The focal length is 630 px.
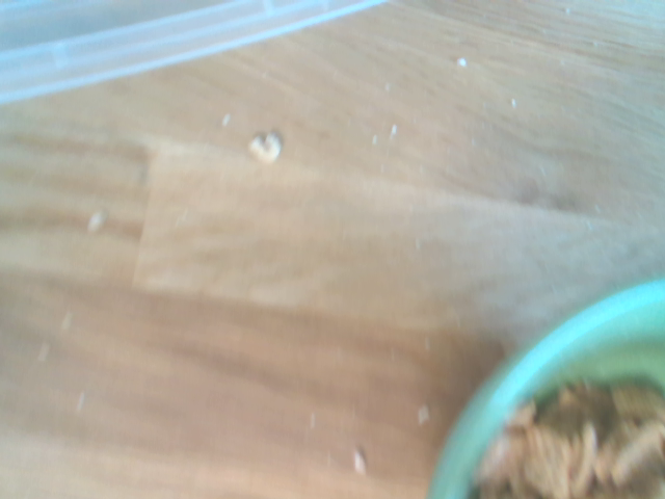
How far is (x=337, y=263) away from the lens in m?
0.217

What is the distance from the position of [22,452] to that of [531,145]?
20.0 centimetres

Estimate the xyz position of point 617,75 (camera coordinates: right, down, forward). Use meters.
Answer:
(0.112, -0.066, 0.250)

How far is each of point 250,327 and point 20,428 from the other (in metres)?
0.074

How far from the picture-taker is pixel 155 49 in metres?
0.220

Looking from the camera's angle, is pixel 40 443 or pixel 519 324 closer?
pixel 40 443

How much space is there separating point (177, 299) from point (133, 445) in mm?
46

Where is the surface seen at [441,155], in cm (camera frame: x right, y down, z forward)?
(3.9, -3.3, 23.1)

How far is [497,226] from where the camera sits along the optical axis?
22.9 cm

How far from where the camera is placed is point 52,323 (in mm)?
198

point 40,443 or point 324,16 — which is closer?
point 40,443

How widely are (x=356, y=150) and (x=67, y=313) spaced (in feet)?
0.363

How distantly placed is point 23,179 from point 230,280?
74 mm

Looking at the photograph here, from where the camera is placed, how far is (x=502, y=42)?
0.803 feet

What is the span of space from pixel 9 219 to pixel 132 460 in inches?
3.34

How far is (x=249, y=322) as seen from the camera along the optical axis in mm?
208

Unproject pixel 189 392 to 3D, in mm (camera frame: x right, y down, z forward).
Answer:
(-46, 47, 200)

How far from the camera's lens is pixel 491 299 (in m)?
0.223

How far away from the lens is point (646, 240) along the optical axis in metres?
0.238

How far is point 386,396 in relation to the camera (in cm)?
21.0
